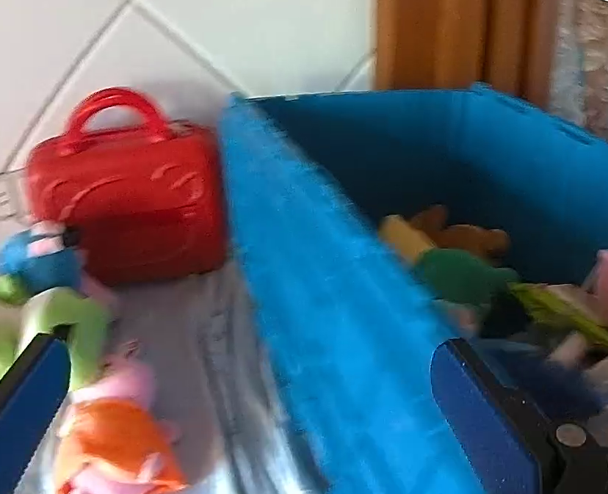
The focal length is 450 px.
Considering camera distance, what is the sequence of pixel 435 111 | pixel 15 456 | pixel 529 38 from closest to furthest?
1. pixel 15 456
2. pixel 435 111
3. pixel 529 38

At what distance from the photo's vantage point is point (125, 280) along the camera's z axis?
646mm

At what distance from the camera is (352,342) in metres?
0.248

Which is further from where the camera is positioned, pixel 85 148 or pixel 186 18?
pixel 186 18

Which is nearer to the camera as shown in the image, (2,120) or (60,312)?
(60,312)

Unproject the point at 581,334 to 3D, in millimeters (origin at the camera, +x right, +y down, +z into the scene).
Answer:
(286, 93, 393)

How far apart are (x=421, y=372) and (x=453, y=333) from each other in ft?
0.071

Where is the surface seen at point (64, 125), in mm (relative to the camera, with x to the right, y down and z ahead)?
(-387, -194, 641)

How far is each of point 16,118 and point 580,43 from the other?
128.4 cm

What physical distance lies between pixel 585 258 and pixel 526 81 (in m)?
0.581

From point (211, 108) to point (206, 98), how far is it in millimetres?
21

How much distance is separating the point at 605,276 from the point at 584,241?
13.6 cm

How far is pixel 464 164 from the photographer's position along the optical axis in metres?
0.674

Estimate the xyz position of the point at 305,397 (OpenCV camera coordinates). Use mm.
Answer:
(3, 127, 369)

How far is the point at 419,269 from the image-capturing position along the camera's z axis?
0.523 metres

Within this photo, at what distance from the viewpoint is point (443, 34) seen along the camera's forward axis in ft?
2.465

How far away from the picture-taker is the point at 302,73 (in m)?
0.796

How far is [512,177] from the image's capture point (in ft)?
1.926

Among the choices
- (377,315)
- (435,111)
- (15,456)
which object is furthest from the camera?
(435,111)

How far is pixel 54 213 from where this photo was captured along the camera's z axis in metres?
0.558

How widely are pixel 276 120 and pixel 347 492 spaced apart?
0.440 m

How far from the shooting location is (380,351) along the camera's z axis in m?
0.218
